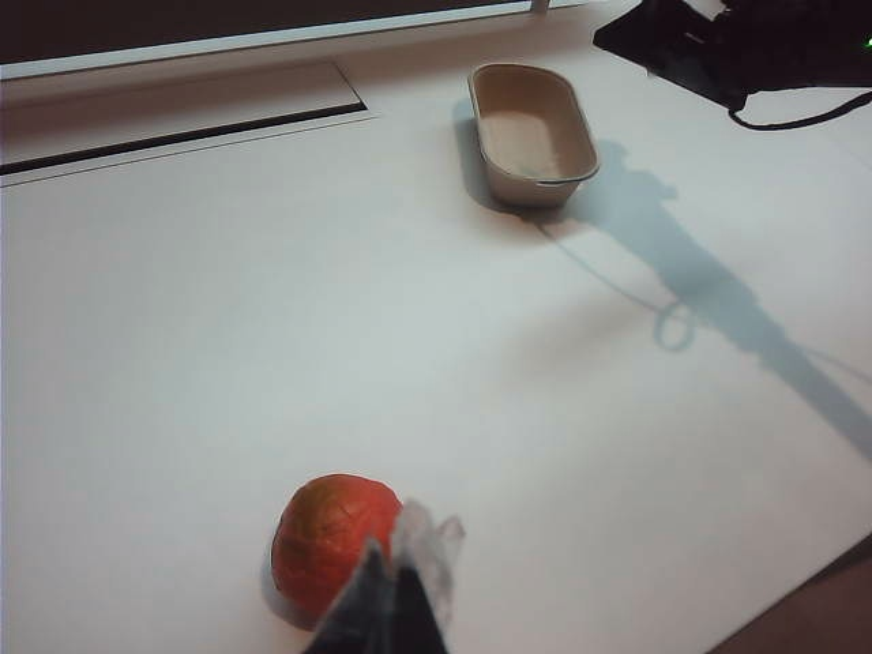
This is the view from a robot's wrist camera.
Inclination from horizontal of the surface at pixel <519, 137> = 1 deg
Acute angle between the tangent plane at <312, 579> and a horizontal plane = 62 deg
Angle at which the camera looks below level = 52 deg
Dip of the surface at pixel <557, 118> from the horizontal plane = 65 deg
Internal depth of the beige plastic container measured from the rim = 1.8 inches
